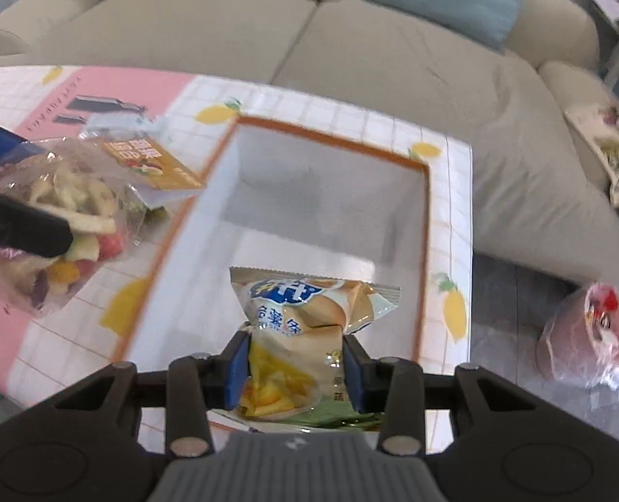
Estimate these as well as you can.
Compared to the spot at (73,455), how much farther from the lens is the spot at (187,221)?
Answer:
The spot at (187,221) is farther by 26.8 centimetres.
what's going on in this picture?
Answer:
a black gripper is holding a snack bag over a white box on a table with a lemon-patterned cloth, with a sofa behind it.
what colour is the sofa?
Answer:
the sofa is beige.
Please estimate how far the box seen at (326,202) lies from the spot at (73,455).
Answer:
About 42.8 centimetres, straight-line.
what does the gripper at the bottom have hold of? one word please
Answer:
bag
The spot at (536,475) or the plastic bag seen at (587,337): which one is nearer the camera?
Answer:
Should be the spot at (536,475).
I want the one farther from the camera, the box seen at (326,202) or the spot at (372,106).
Answer:
The spot at (372,106), I'd say.
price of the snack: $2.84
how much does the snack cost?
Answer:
it costs $2.84
